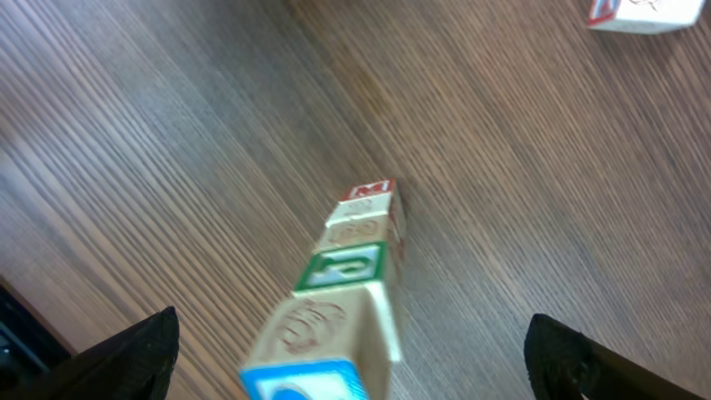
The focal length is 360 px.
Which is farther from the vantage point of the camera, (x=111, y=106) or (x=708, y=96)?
(x=111, y=106)

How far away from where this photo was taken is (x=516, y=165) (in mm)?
206

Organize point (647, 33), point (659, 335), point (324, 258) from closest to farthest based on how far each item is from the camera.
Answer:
point (324, 258) < point (647, 33) < point (659, 335)

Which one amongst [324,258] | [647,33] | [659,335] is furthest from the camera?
[659,335]

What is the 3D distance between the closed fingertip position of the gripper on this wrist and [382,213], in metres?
0.077

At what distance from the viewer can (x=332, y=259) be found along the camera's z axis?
130 millimetres

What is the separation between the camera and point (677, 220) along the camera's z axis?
199 mm

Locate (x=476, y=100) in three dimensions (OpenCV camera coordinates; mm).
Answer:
(69, -55, 199)

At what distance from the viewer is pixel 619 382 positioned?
2.49 inches

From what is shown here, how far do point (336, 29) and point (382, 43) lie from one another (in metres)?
0.027

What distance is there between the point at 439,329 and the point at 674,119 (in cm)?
18.1

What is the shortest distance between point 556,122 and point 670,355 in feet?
0.550

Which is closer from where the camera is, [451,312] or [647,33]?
[647,33]

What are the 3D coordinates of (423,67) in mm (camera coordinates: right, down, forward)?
(40, -73, 198)

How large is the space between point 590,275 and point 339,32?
20.7 centimetres

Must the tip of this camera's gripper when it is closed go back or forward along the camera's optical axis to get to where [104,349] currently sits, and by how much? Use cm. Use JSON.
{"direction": "back", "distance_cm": 2.4}

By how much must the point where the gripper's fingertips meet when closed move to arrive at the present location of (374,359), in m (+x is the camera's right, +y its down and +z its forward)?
(0.006, 0.008, 0.001)

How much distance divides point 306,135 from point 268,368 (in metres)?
0.158

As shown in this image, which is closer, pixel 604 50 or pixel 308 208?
pixel 604 50

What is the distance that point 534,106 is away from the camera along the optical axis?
0.638 ft

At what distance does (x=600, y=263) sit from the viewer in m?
0.214

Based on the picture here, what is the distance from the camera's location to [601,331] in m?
0.227

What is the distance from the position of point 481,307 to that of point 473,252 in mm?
40

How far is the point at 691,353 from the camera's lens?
0.221 m

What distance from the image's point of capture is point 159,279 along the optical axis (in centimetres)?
27.8

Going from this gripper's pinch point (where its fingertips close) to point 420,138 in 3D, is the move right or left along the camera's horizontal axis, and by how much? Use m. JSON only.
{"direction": "right", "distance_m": 0.040}

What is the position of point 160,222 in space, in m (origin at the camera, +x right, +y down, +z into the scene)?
(-0.140, 0.017, 0.261)
